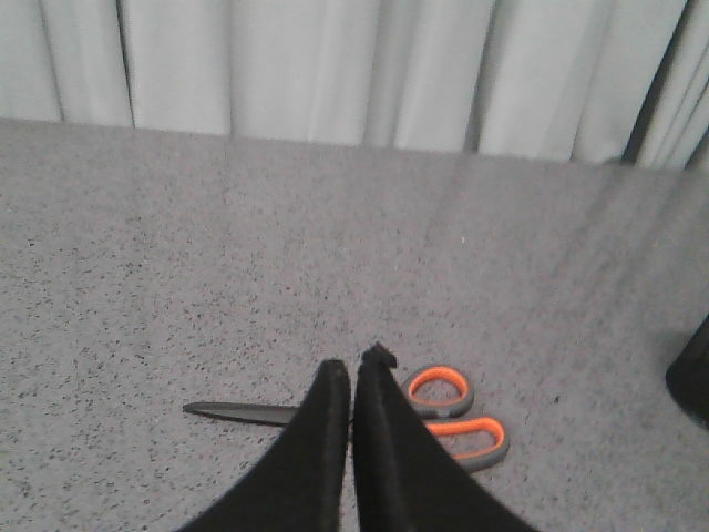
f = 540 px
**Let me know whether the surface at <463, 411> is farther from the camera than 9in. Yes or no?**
Yes

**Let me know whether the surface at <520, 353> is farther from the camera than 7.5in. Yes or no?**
Yes

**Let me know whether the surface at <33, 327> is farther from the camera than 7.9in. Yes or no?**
Yes

